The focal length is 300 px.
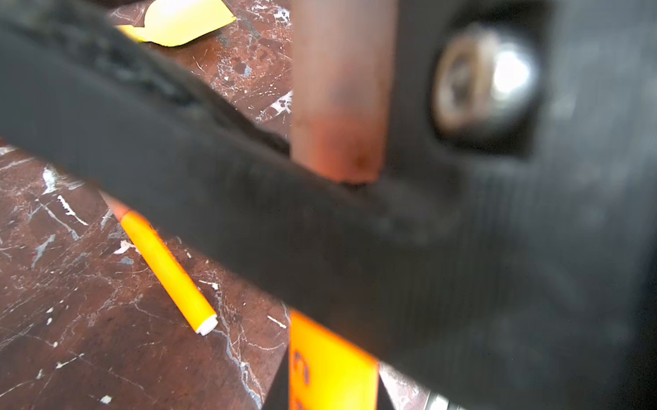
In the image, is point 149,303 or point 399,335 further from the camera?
point 149,303

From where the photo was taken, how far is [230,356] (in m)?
0.209

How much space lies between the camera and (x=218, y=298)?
0.726 feet

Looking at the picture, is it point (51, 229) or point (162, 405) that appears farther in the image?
point (51, 229)

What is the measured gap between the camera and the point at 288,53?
35.3cm

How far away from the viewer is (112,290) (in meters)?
0.207

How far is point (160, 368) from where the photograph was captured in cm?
19.7

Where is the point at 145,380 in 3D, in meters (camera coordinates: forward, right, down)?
(0.193, -0.114, 0.102)

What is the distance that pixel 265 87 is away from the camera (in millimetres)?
319

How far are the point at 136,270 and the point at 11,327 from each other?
0.069m

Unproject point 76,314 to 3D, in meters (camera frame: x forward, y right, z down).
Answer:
(0.197, -0.163, 0.066)

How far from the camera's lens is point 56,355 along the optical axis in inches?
7.34

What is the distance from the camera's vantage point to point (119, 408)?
184 mm

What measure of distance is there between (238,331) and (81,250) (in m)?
0.123

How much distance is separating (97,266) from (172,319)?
6.3cm

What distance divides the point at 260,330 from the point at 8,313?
15.4 cm
